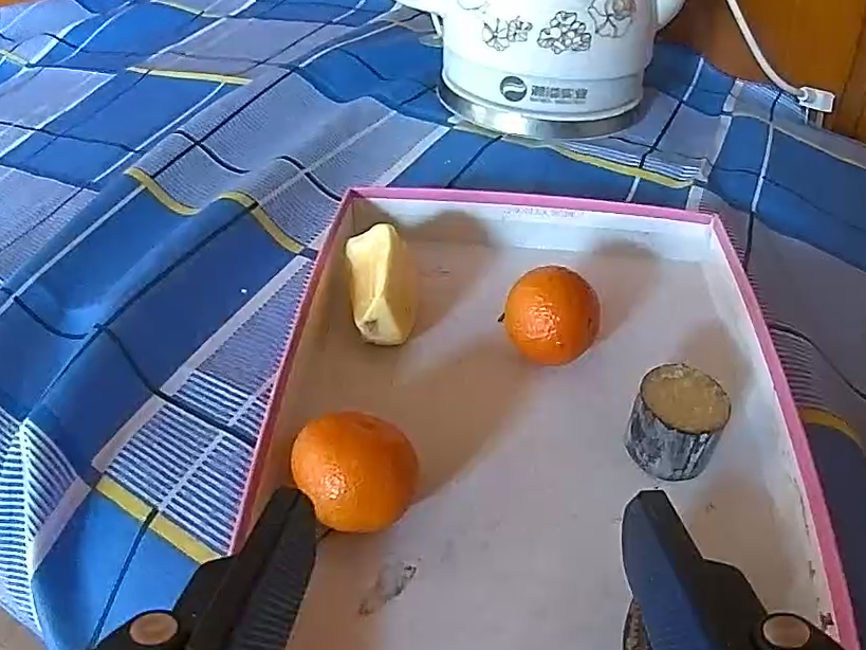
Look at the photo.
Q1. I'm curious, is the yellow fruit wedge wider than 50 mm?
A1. no

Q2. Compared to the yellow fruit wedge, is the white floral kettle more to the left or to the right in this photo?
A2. right

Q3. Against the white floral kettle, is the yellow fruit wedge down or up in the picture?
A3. down

